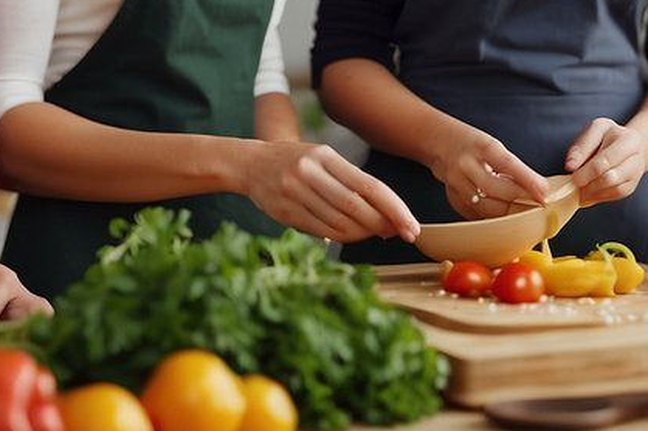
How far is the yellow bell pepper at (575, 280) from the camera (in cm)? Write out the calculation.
Edges: (543, 277), (616, 277)
Real span: about 6.7 cm
Span in pixels = 616 - 543 = 73 px
Focal length: about 1980 px
Distance = focal length * real span / span in pixels = 1980 * 6.7 / 73 = 181.7 cm
